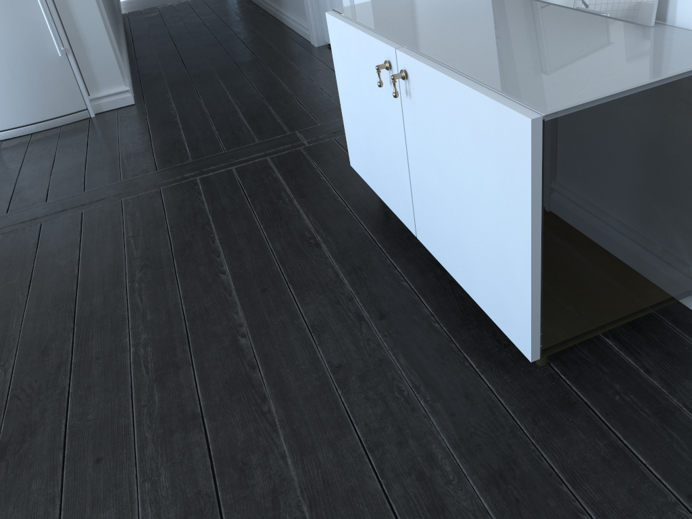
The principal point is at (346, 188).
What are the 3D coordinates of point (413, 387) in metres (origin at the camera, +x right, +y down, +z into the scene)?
(0.17, 0.51, 1.51)

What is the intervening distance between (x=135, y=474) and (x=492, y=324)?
99cm

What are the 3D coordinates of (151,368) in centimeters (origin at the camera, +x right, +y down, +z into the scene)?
(-56, 52, 172)

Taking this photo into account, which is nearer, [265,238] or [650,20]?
[650,20]

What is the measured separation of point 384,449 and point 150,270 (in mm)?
1165

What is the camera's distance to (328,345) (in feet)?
5.55

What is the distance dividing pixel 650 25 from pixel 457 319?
91 cm

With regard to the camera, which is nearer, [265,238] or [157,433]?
[157,433]

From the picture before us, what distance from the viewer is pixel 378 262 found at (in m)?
2.00

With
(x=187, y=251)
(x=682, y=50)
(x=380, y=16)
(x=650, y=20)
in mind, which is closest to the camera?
(x=650, y=20)

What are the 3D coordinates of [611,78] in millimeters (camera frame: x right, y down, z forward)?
(3457, -1428, 7737)

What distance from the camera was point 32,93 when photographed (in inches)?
142

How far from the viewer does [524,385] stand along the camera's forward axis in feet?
4.81

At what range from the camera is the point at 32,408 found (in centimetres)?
165

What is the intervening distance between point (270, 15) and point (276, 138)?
9.76ft

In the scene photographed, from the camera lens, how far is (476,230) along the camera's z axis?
56.7 inches

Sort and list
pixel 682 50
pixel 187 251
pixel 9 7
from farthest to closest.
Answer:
pixel 682 50
pixel 9 7
pixel 187 251

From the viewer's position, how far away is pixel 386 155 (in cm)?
192

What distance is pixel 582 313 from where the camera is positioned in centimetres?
874

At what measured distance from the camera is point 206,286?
2028 mm

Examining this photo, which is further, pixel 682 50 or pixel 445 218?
pixel 682 50

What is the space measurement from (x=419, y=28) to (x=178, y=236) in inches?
164

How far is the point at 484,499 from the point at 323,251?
1034mm
